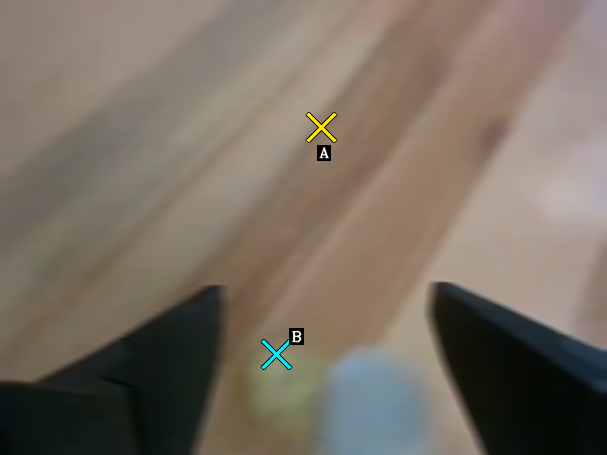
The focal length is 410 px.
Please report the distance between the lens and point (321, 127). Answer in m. ~0.162 m
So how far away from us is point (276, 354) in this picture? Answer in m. ~0.140 m
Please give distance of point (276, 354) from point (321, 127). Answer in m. ~0.088 m
